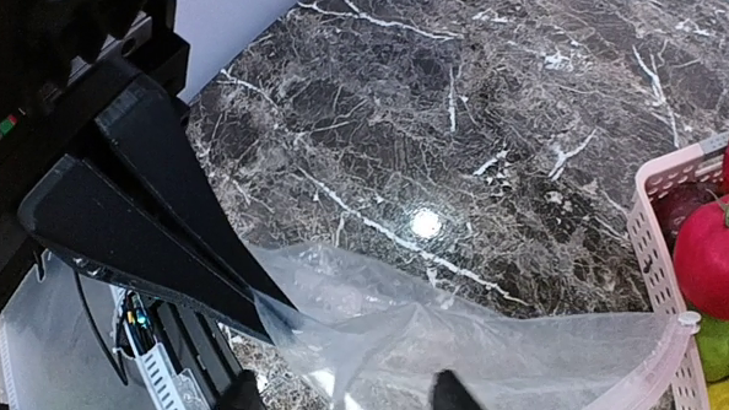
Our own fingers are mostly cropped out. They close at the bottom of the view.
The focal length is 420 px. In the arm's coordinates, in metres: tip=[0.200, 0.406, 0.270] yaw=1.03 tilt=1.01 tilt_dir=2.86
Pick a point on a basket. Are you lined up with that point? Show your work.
Basket: pixel (698, 161)
Where the gripper would land if it went straight down: (465, 387)
Gap right in the picture: about 0.205 m
Gap up in the picture: about 0.123 m
Picture right, in the arm's axes = (cos(yaw), sin(yaw)) = (cos(1.03), sin(1.03)) = (0.515, 0.857)
Picture up, in the arm's axes = (-sin(yaw), cos(yaw)) = (-0.857, 0.515)
Move = gap right * picture right + gap up * picture up = 0.205 * (0.515, 0.857) + 0.123 * (-0.857, 0.515) = (0.000, 0.239) m
New position = tip + move = (0.200, 0.406) + (0.000, 0.239) = (0.200, 0.645) m
Distance to move = sqrt(0.000^2 + 0.239^2) = 0.239 m
Lined up (within 0.02 m)? 0.239 >= 0.02, so no
